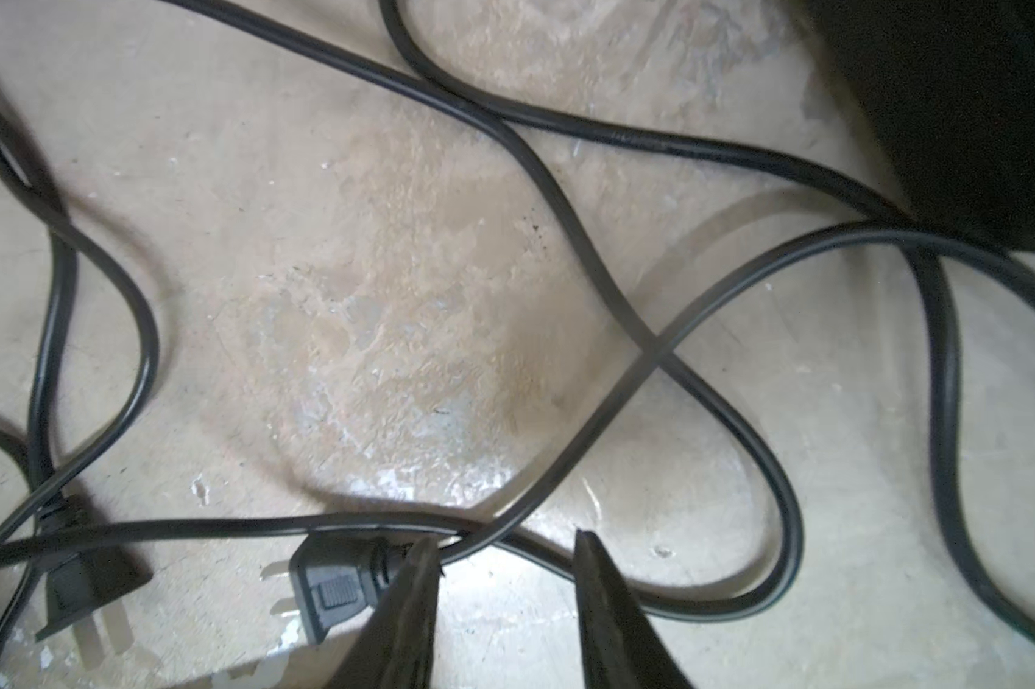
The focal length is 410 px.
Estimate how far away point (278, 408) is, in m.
0.136
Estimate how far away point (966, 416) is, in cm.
10.9
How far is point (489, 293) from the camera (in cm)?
12.3
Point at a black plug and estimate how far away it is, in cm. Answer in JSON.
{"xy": [342, 568], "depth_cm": 12.5}
